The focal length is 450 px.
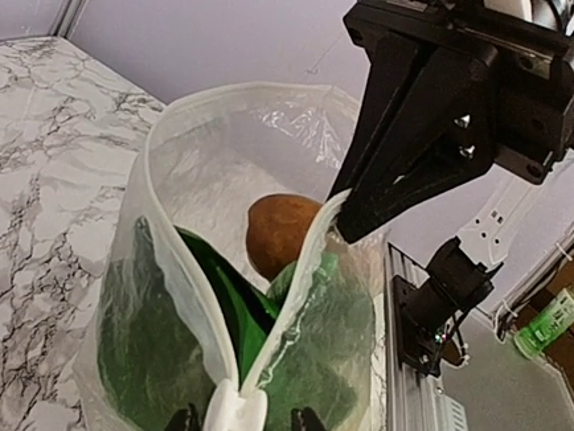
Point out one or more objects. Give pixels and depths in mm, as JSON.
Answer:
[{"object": "white zipper slider", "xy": [237, 414], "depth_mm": 104}]

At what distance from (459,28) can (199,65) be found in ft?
2.107

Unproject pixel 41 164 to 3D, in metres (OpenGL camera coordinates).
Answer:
(-0.253, 0.051, -0.411)

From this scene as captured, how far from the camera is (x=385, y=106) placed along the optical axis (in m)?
0.158

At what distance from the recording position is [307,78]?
0.711 meters

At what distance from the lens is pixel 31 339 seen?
0.265 m

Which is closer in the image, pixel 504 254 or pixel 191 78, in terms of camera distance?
pixel 504 254

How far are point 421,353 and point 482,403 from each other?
0.442 ft

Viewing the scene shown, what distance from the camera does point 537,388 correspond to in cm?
70.0

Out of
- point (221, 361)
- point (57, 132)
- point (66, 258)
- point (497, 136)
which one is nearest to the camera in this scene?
point (221, 361)

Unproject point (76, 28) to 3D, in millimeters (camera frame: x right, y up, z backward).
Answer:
(-396, 356, -730)

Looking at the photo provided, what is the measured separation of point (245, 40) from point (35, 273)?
1.752 ft

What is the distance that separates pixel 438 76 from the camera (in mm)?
148

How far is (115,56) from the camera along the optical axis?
0.740m

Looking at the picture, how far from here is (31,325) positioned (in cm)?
27.2

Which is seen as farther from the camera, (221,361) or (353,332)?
(353,332)

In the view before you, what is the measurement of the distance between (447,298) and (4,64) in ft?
2.252

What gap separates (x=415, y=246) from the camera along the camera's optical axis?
811mm
